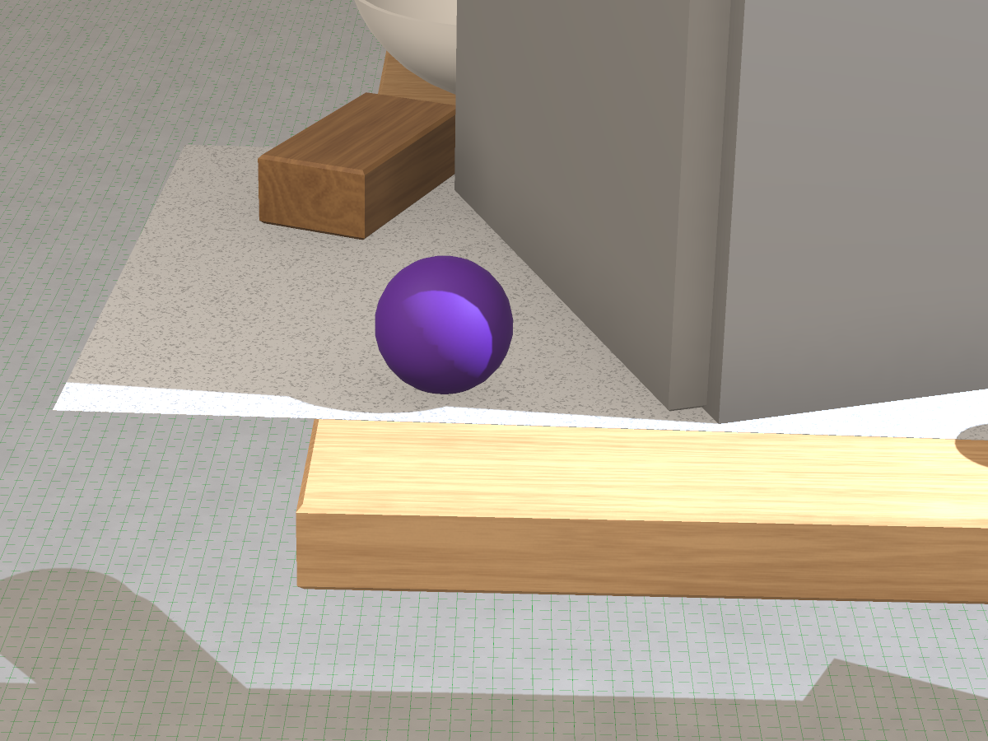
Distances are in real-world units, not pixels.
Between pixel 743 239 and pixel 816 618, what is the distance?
5.285ft

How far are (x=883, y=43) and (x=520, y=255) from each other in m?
0.210

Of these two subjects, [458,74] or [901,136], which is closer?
[901,136]

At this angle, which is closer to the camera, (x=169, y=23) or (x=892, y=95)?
(x=892, y=95)

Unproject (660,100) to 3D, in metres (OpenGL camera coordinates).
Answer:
(0.054, 0.088, -0.764)

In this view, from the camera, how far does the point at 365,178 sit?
928mm

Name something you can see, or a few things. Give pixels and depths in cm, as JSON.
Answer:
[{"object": "block", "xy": [358, 165], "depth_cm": 93.3}]

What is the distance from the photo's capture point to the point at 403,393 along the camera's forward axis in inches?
31.65

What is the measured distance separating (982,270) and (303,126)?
3.013m

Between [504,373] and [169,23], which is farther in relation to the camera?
[169,23]

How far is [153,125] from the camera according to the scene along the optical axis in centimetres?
374.2

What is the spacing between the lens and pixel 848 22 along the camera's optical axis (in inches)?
29.26

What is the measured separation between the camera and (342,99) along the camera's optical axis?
12.763ft

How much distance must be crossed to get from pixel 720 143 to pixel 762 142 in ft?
0.047

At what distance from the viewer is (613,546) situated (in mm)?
729

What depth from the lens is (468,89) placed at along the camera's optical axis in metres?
0.955

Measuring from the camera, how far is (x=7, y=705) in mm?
2154

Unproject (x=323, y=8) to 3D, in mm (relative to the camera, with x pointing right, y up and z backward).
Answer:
(-320, 678, -4414)
